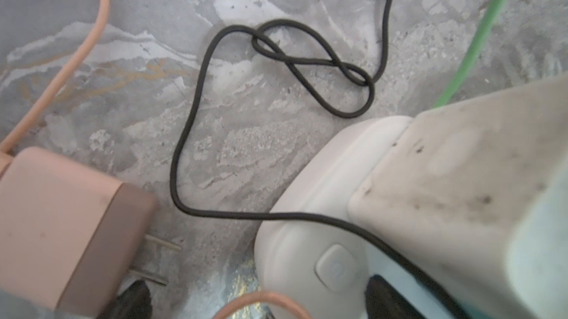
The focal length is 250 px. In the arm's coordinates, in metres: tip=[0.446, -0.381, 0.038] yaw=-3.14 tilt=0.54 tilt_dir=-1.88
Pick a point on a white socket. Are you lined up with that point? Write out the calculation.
White socket: pixel (296, 221)
Spot straight below the gripper: (255, 291)
Gap right in the picture ≈ 0.014 m
Gap up in the picture ≈ 0.025 m
Picture right, in the arm's axes = (cos(yaw), sin(yaw)) = (cos(-3.14), sin(-3.14)) = (-1.000, -0.002)
Picture up, in the arm's axes = (-sin(yaw), cos(yaw)) = (0.002, -1.000)
Move = gap right · picture right + gap up · picture up = 0.014 · (-1.000, -0.002) + 0.025 · (0.002, -1.000) = (-0.014, -0.025) m
Goal = tip + move = (0.446, -0.381) + (-0.014, -0.025) = (0.432, -0.406) m
Distance to move = √((-0.014)² + (-0.025)²) = 0.029 m
Lined up (within 0.02 m)? 0.029 ≥ 0.02, so no
